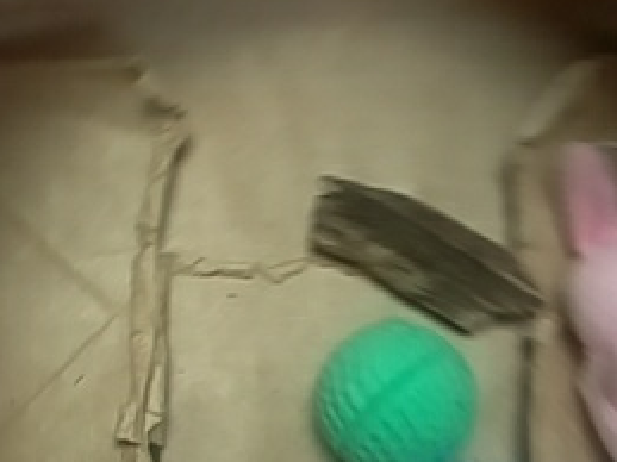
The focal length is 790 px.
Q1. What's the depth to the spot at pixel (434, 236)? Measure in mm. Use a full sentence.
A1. The spot at pixel (434, 236) lies at roughly 216 mm from the camera.

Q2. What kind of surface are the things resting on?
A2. Creased tan cardboard or paper

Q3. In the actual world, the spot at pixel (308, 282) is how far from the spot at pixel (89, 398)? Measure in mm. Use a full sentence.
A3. Going straight from the spot at pixel (308, 282) to the spot at pixel (89, 398) covers 70 mm.

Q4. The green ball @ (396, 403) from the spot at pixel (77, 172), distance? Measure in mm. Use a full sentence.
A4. distance from the green ball @ (396, 403) to the spot at pixel (77, 172) is roughly 110 mm

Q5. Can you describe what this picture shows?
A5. A textured green ball and a dark, rough, bark-like piece lie on creased tan material that looks like cardboard or paper, with part of a pink object at the right edge.

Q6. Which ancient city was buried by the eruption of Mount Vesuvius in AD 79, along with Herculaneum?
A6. Pompeii

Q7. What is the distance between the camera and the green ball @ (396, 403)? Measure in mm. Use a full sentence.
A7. The green ball @ (396, 403) sits 187 mm from the camera.

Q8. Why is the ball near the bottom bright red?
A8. It isn't red; it's green.

